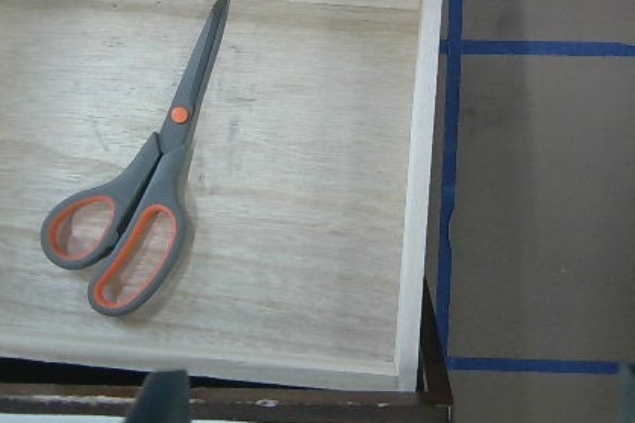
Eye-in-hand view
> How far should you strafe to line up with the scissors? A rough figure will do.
Left by 6 inches
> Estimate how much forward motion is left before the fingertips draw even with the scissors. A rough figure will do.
10 inches
